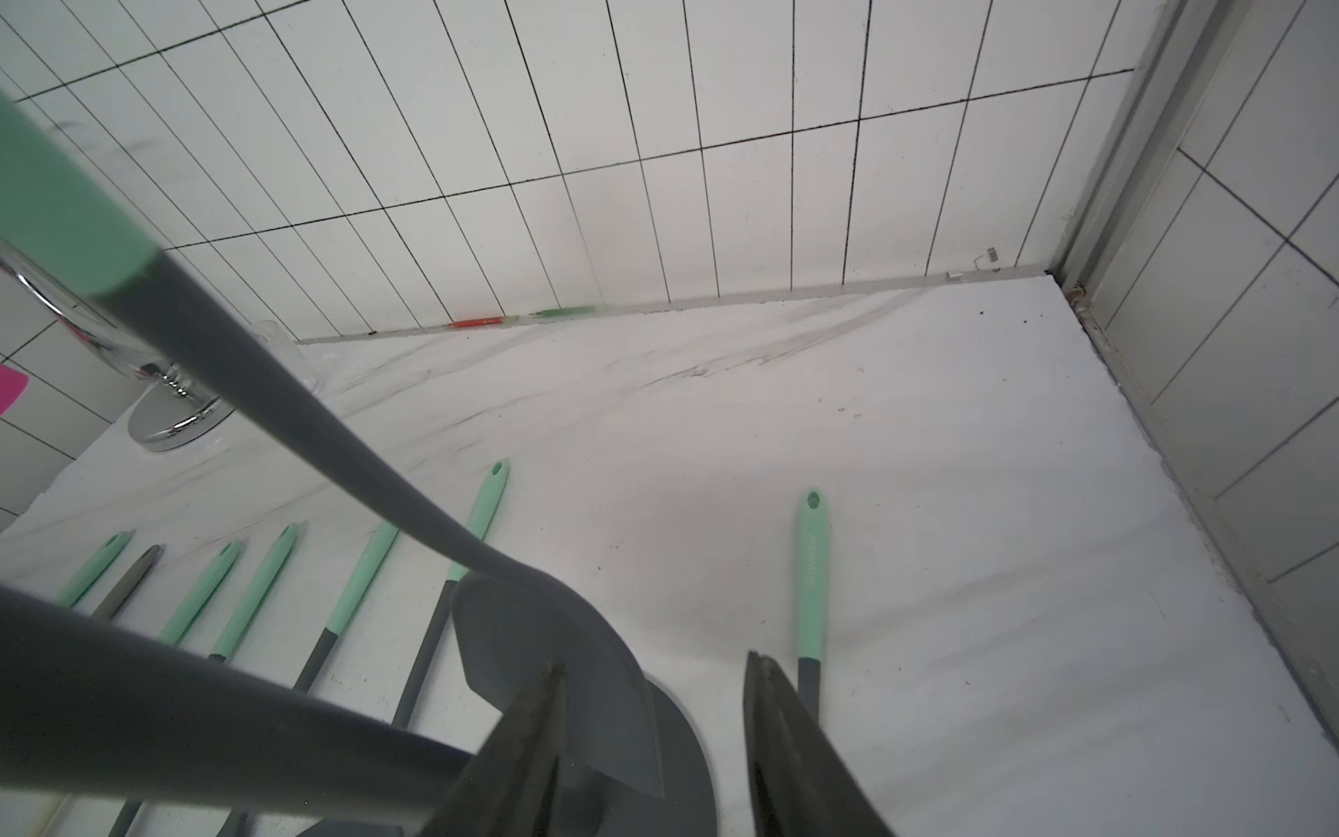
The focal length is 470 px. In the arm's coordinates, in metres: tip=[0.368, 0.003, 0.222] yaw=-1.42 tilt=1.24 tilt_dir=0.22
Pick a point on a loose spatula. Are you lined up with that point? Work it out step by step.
Loose spatula: pixel (810, 558)
Where the gripper would land if lowered vertically: (728, 816)
Error right in the image ≈ 0.068 m
Error up in the image ≈ 0.122 m
Image right, in the arm's axes = (cos(yaw), sin(yaw)) = (cos(-1.42), sin(-1.42)) = (0.150, -0.989)
Image up, in the arm's axes = (-sin(yaw), cos(yaw)) = (0.989, 0.150)
Move = error right · image right + error up · image up = 0.068 · (0.150, -0.989) + 0.122 · (0.989, 0.150) = (0.131, -0.049) m
Target = tip + move = (0.368, 0.003) + (0.131, -0.049) = (0.499, -0.046) m
Distance to move = √(0.131² + (-0.049)²) = 0.140 m
Lined up (within 0.02 m)? 0.140 ≥ 0.02, so no
